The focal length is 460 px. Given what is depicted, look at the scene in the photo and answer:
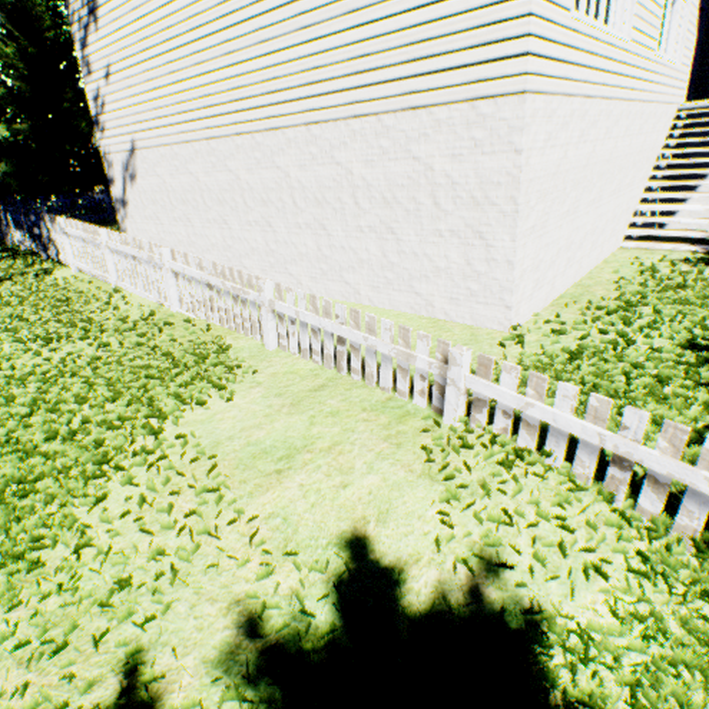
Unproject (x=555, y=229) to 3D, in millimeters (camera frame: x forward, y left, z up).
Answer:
(6221, -2681, 1687)

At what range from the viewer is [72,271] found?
35.4 feet

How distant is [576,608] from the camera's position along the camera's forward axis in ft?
9.13

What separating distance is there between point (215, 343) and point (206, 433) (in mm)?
2068

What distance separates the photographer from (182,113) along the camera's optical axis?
26.9 ft

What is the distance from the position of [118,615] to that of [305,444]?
1.70m

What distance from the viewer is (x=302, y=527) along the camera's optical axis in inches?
125

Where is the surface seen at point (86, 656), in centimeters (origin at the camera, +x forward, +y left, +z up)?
(243, 142, -159)

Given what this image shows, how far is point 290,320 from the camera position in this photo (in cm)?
529

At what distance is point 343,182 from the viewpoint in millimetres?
6472

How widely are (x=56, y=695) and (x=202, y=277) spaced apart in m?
5.00

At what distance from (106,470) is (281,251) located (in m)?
5.07

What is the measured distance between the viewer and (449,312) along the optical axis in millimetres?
6163

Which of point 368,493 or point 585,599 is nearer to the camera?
point 585,599

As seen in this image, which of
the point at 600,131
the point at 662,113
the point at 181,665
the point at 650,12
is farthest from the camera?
the point at 662,113

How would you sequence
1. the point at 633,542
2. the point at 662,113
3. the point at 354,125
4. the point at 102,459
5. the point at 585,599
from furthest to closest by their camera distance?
the point at 662,113 → the point at 354,125 → the point at 102,459 → the point at 633,542 → the point at 585,599

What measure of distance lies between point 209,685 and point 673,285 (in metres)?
7.74

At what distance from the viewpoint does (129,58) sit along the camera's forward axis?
8621 mm

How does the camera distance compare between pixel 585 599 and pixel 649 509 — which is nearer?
pixel 585 599

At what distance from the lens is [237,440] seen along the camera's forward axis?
3937 mm

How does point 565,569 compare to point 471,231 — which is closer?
point 565,569

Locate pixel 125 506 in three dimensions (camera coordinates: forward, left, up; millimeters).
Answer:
(3324, 1678, -1103)

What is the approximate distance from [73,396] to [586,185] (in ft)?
24.3
